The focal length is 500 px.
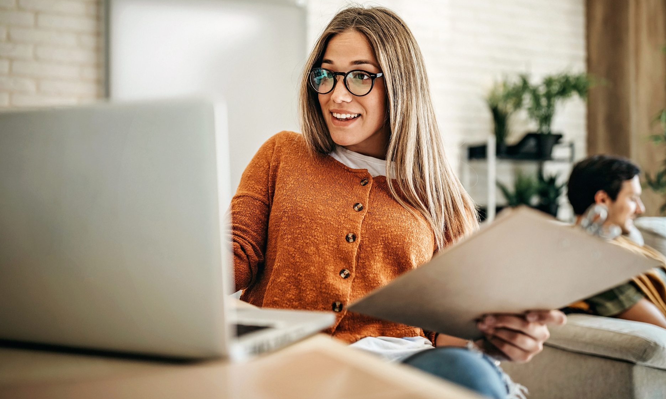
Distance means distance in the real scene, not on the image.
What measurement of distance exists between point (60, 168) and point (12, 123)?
0.25 ft

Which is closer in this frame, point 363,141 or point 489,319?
point 489,319

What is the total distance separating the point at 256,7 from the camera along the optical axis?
3.04m

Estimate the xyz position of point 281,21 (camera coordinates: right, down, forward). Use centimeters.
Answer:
(-32, -110, 310)

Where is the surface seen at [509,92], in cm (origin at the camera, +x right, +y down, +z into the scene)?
(122, -74, 344)

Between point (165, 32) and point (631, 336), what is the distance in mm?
2646

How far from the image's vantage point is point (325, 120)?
131 centimetres

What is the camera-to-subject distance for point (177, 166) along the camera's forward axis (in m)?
0.44

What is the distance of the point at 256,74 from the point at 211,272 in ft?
9.02

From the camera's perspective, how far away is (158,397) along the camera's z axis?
391 millimetres

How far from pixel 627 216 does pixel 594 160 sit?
0.82 ft

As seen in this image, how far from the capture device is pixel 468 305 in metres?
0.70

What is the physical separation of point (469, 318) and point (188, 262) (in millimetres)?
468

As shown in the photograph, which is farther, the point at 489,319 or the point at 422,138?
the point at 422,138

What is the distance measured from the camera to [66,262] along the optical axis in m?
0.49

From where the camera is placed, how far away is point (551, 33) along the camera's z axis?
3.98 m

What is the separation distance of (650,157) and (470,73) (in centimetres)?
145

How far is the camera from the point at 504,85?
3.49 meters

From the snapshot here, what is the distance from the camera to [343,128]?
4.03ft

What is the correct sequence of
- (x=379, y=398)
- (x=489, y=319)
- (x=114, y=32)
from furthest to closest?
(x=114, y=32), (x=489, y=319), (x=379, y=398)

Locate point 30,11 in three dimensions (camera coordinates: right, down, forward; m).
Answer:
(-1.57, -0.97, 2.62)

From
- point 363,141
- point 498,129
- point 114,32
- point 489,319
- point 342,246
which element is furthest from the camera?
point 498,129

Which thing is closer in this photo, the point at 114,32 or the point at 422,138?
the point at 422,138
